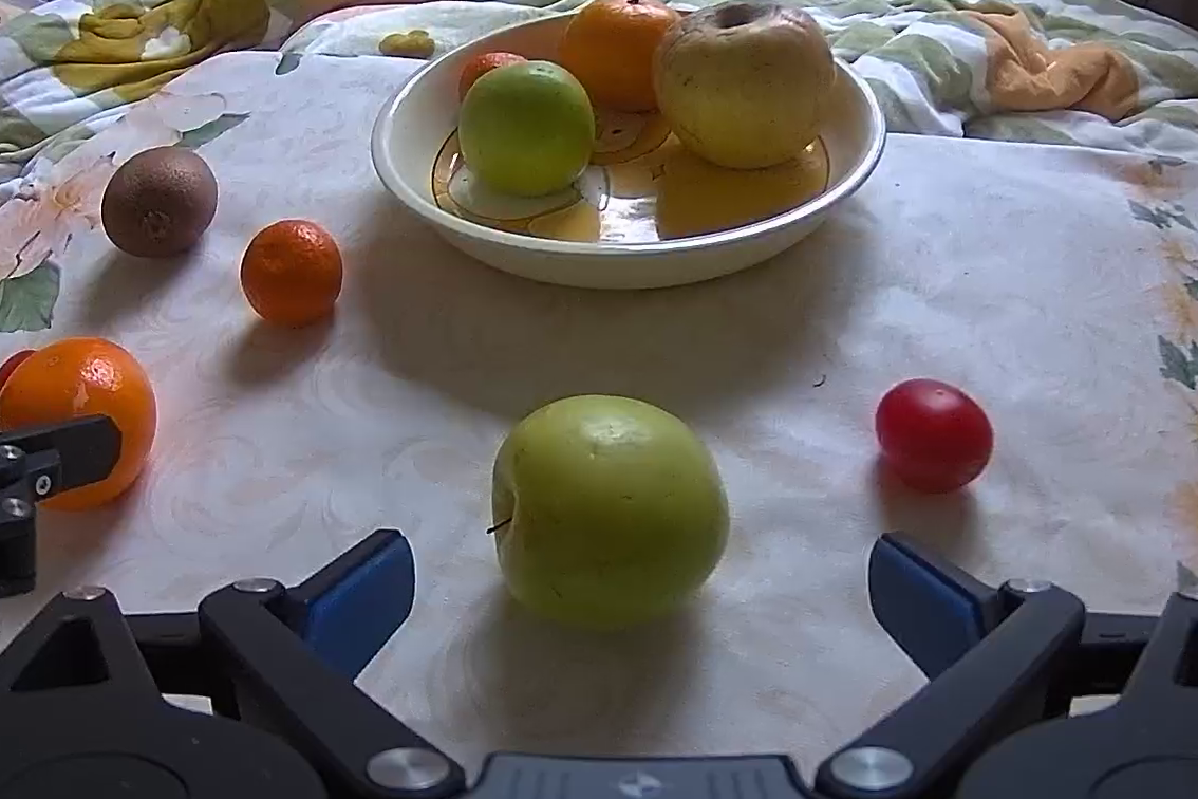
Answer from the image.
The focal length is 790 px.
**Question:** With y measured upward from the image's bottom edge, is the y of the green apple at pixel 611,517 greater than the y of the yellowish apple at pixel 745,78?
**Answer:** no

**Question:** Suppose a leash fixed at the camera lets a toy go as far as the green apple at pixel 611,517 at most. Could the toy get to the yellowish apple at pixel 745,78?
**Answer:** no

